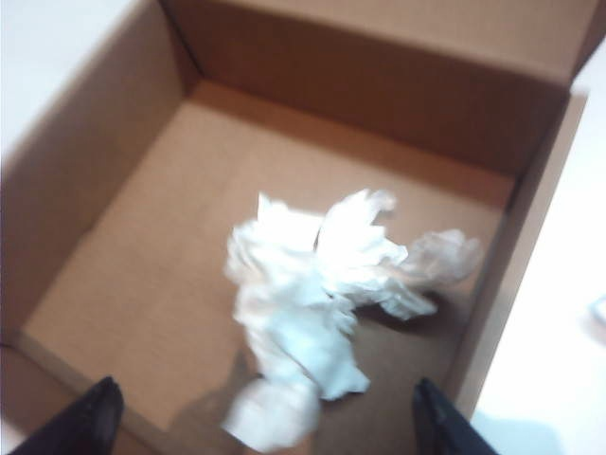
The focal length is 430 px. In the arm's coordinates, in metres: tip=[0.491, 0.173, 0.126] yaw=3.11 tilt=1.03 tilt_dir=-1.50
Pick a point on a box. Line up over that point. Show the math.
Box: pixel (209, 104)
Spot straight below the gripper: (319, 418)
Offset right in the image ≈ -0.071 m
Offset up in the image ≈ 0.174 m
Image right, in the arm's axes = (cos(yaw), sin(yaw)) = (cos(3.11), sin(3.11)) = (-1.000, 0.032)
Image up, in the arm's axes = (-sin(yaw), cos(yaw)) = (-0.032, -1.000)
Move = offset right × image right + offset up × image up = -0.071 × (-1.000, 0.032) + 0.174 × (-0.032, -1.000) = (0.065, -0.176) m
Target = tip + move = (0.491, 0.173) + (0.065, -0.176) = (0.556, -0.003) m
Distance to move = √(0.065² + (-0.176)²) = 0.188 m
Already lined up (within 0.02 m)? 0.188 ≥ 0.02, so no
